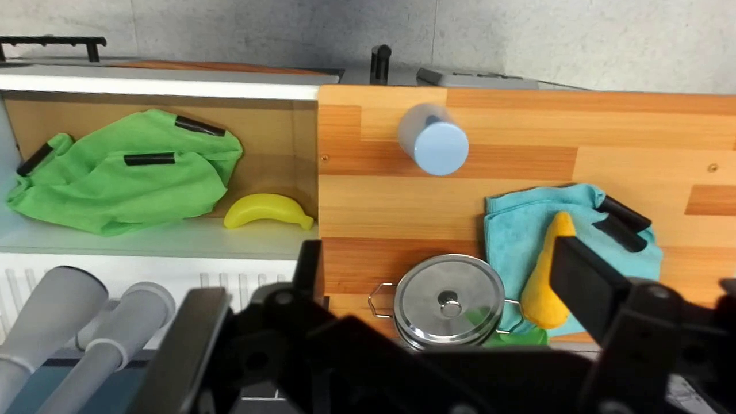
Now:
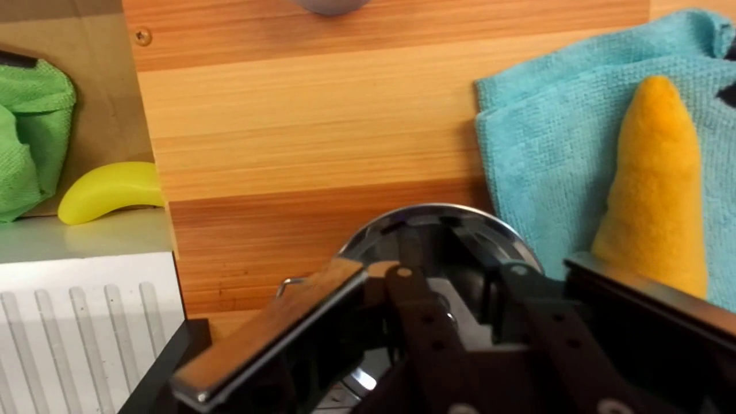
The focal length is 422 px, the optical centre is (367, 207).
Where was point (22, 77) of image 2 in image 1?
[212, 140]
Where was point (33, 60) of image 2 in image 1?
[223, 131]
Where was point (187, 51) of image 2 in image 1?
[346, 167]
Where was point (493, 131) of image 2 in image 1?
[491, 226]
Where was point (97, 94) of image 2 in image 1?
[253, 151]
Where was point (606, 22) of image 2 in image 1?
[551, 178]
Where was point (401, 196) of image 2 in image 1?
[440, 246]
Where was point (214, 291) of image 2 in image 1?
[336, 282]
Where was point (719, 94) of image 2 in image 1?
[592, 224]
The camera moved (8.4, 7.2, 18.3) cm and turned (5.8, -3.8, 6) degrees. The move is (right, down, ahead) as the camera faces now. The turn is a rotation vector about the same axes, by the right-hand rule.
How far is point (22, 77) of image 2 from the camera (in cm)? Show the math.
Match in image 1: (212, 140)
Lens distortion: small
With the camera's turn undone = (212, 140) rotated by (-5.8, 3.8, -6) degrees = (241, 199)
Shift in x = 241 − 22 = 219 px
Pixels from centre = 241 − 367 = -126 px
Depth = (focal length × move right − pixels from centre × move ahead) ÷ shift = (422 × 8.4 − (-126) × 18.3) ÷ 219 = (3544.8 − (-2305.8)) ÷ 219 = 5850.6 ÷ 219 = 26.7 cm
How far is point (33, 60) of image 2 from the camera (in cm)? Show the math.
Match in image 1: (223, 131)
Lens distortion: small
With the camera's turn undone = (223, 131) rotated by (-5.8, 3.8, -6) degrees = (250, 189)
Shift in x = 250 − 33 = 217 px
Pixels from centre = 250 − 367 = -117 px
Depth = (focal length × move right − pixels from centre × move ahead) ÷ shift = (422 × 8.4 − (-117) × 18.3) ÷ 217 = (3544.8 − (-2141.1)) ÷ 217 = 5685.9 ÷ 217 = 26.2 cm
